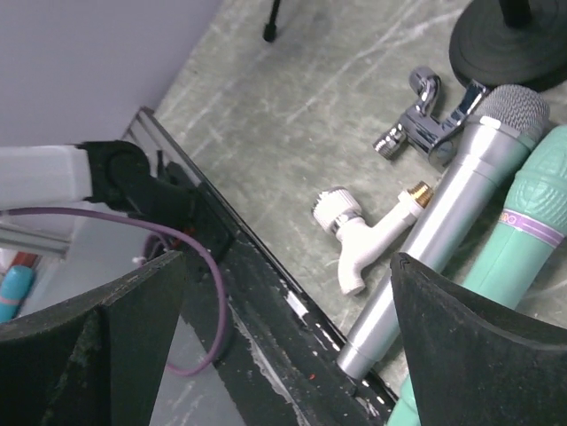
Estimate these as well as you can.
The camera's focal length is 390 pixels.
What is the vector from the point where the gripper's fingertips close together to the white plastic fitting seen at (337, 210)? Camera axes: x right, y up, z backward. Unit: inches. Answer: (1.4, 0.8, -6.7)
